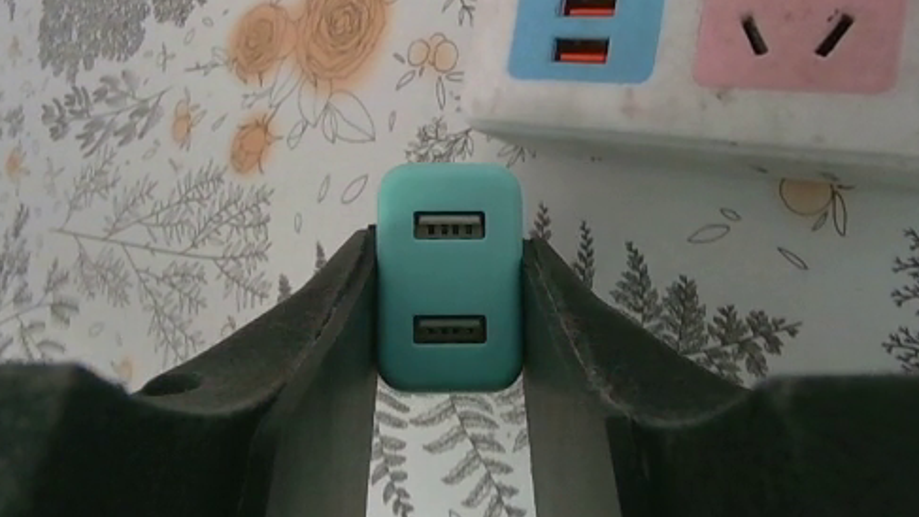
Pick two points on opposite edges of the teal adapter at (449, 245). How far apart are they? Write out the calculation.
Real span ~ 3.9 cm
Edge pixels: (449, 165), (449, 391)
Span in the image = 391 - 165 = 226 px
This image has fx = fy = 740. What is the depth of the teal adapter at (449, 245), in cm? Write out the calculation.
Depth = focal length * real span / span in the image = 740 * 3.9 / 226 = 12.8 cm
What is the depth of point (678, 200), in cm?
16.9
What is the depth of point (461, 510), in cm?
19.0
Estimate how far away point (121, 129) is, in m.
0.32
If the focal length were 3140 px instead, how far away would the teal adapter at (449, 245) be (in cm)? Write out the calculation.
Depth = focal length * real span / span in the image = 3140 * 3.9 / 226 = 54.2 cm
